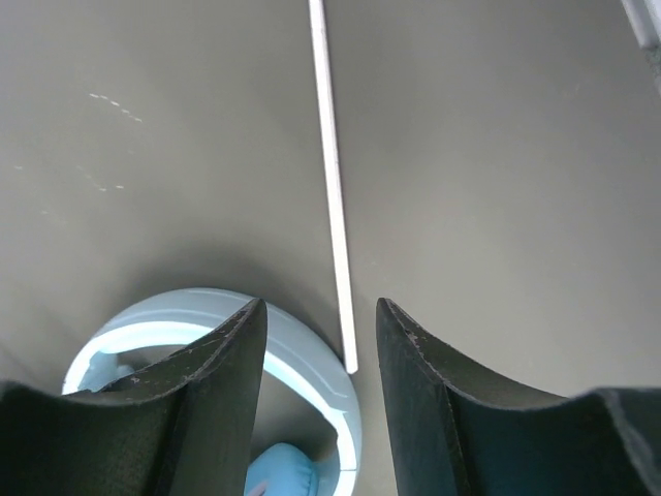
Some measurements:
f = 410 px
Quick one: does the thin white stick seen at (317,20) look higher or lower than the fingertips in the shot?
higher
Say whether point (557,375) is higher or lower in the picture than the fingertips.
lower
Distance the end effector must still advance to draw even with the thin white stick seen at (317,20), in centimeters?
10.0 cm
